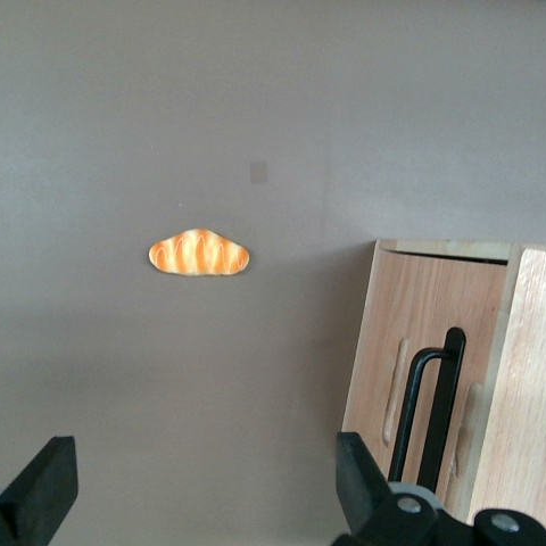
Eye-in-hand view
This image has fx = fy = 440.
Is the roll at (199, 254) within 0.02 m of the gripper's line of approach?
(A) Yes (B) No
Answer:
B
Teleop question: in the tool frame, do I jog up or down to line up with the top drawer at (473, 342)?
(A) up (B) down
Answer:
B
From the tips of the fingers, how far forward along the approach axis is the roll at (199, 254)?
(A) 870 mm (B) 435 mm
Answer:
B
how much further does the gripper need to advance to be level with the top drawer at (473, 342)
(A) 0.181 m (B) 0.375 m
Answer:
A
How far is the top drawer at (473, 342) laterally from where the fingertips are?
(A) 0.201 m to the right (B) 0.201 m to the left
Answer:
A
